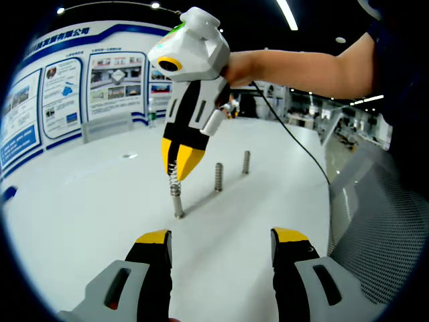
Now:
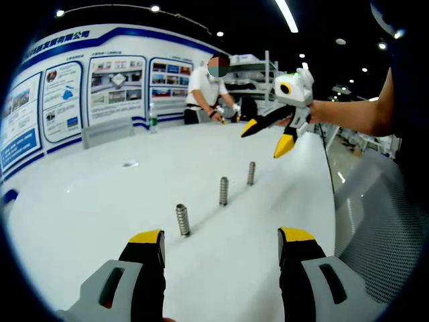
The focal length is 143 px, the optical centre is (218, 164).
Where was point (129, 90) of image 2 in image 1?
[128, 86]
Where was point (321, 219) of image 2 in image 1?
[315, 206]
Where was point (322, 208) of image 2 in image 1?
[316, 197]
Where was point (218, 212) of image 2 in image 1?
[213, 197]
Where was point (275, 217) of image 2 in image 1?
[269, 203]
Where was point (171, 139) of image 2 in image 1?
hidden
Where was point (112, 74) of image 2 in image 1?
[112, 70]
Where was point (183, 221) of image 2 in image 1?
[177, 202]
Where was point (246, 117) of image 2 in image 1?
[244, 113]
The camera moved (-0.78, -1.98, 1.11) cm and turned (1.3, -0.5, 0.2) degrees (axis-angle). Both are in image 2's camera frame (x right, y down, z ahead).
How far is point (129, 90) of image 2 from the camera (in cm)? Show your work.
Same point in image 1: (128, 86)
Lens distortion: too large to triangulate
Depth by eye ≈ 155.0 cm
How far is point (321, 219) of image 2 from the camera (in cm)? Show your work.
Same point in image 1: (315, 206)
Lens distortion: too large to triangulate
Depth by eye ≈ 21.0 cm
